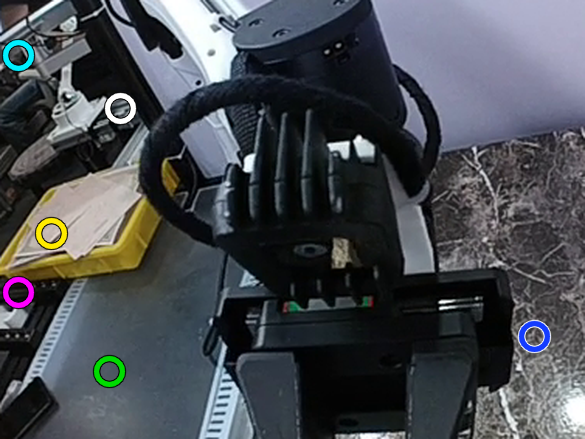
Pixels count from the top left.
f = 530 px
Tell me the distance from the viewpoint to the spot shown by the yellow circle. 89.4 cm
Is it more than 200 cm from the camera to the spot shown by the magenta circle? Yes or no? No
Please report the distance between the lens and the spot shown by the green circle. 69.5 cm
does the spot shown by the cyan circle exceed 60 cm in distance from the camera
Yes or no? Yes
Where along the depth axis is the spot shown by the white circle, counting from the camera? 138.3 cm
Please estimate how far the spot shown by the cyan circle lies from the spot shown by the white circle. 48.8 cm
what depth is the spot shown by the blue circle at 48.7 cm
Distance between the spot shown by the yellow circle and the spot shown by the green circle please 32.3 cm
